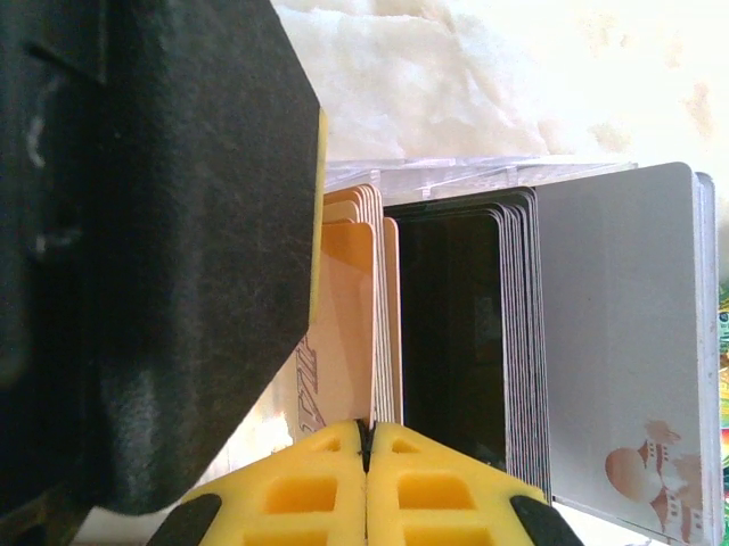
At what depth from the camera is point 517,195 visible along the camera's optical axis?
109 millimetres

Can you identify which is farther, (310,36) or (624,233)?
(310,36)

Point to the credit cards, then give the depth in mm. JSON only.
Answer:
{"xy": [456, 342], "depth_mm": 112}

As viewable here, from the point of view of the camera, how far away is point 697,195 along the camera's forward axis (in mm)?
95

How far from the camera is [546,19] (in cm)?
18.0

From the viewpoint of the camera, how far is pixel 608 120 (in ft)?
0.63

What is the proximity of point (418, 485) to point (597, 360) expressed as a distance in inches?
2.53

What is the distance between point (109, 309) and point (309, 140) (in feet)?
0.12

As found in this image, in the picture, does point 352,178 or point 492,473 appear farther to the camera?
point 352,178

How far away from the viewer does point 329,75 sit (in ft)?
0.49

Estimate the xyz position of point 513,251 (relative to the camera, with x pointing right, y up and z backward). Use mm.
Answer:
(34, 6, -103)

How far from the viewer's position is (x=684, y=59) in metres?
0.21

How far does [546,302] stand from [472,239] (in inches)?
1.19

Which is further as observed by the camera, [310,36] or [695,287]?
[310,36]

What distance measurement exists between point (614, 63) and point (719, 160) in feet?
0.26

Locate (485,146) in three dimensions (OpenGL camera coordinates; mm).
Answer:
(46, 50, -171)

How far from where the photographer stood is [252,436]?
0.465ft

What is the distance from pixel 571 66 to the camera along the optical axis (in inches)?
7.26
